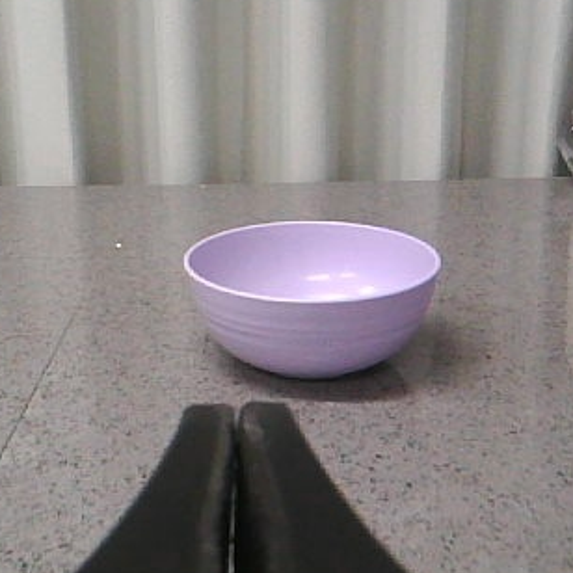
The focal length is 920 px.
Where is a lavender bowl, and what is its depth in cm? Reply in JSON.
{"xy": [333, 274], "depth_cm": 53.9}
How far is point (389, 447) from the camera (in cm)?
41.0
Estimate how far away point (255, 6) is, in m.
0.889
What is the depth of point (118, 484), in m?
0.388
